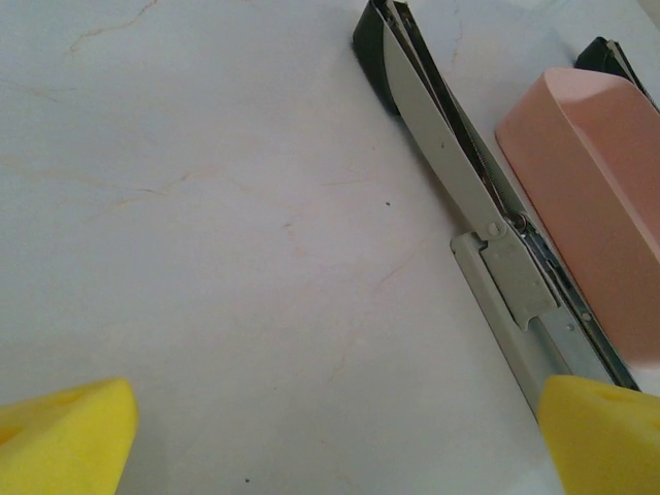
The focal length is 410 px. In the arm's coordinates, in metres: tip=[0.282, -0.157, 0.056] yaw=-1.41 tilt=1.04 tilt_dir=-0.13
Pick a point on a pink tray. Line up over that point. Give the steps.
Pink tray: at (598, 186)
Spot straight below the gripper: (277, 419)
Offset right in the picture ≈ 0.149 m
Offset up in the picture ≈ 0.113 m
Picture right, in the arm's axes = (cos(yaw), sin(yaw)) = (cos(-1.41), sin(-1.41)) = (0.160, -0.987)
Picture up, in the arm's axes = (-sin(yaw), cos(yaw)) = (0.987, 0.160)
Move = offset right * picture right + offset up * picture up = 0.149 * (0.160, -0.987) + 0.113 * (0.987, 0.160) = (0.135, -0.129) m
New position = tip + move = (0.282, -0.157) + (0.135, -0.129) = (0.417, -0.286) m
Length of the move = sqrt(0.135^2 + (-0.129)^2) = 0.187 m
Already lined up (within 0.02 m)? 0.187 >= 0.02, so no
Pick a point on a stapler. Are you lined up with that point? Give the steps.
Stapler: at (443, 155)
Spot straight below the gripper: (277, 419)
Offset right in the picture ≈ 0.068 m
Offset up in the picture ≈ 0.119 m
Picture right, in the arm's axes = (cos(yaw), sin(yaw)) = (cos(-1.41), sin(-1.41)) = (0.160, -0.987)
Picture up, in the arm's axes = (-sin(yaw), cos(yaw)) = (0.987, 0.160)
Move = offset right * picture right + offset up * picture up = 0.068 * (0.160, -0.987) + 0.119 * (0.987, 0.160) = (0.128, -0.048) m
New position = tip + move = (0.282, -0.157) + (0.128, -0.048) = (0.410, -0.205) m
Length of the move = sqrt(0.128^2 + (-0.048)^2) = 0.137 m
Lined up (within 0.02 m)? 0.137 >= 0.02, so no
